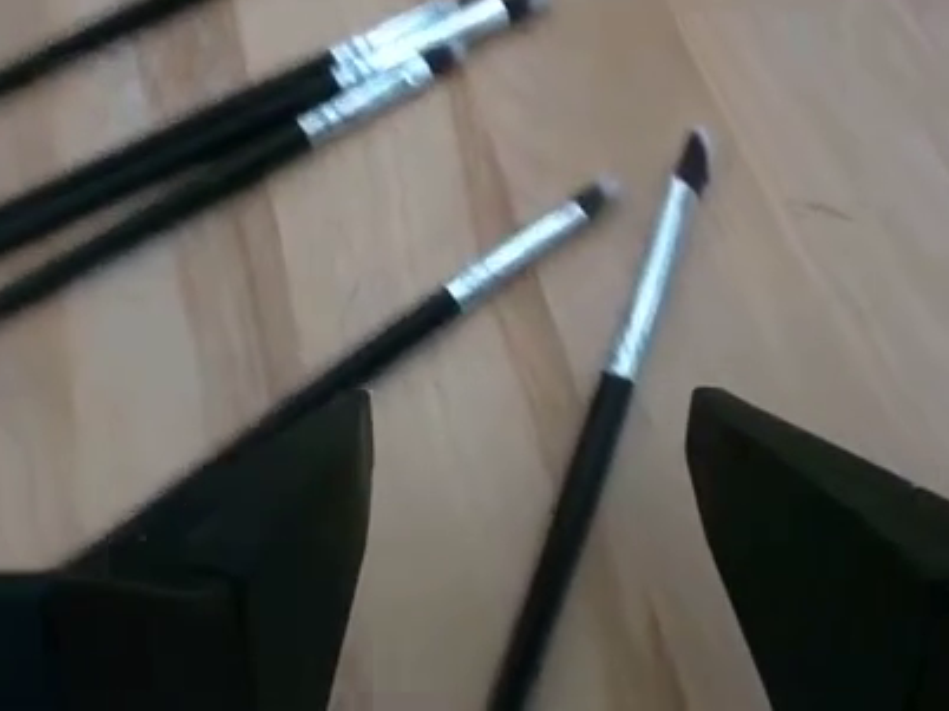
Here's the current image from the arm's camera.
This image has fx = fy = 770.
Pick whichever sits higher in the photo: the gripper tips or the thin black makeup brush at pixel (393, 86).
The thin black makeup brush at pixel (393, 86)
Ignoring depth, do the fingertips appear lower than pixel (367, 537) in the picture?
No
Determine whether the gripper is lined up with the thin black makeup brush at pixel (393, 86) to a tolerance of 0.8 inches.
No
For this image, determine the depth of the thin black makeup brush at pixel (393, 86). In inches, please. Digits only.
6
